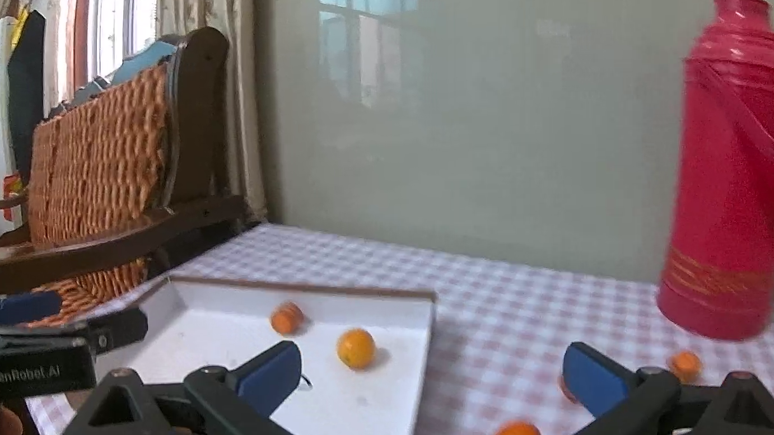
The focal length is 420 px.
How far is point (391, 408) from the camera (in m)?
0.312
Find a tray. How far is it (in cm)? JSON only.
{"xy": [200, 320], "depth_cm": 42.2}
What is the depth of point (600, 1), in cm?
44.6
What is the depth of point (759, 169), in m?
0.305
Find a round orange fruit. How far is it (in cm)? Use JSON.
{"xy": [355, 347], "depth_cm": 35.1}
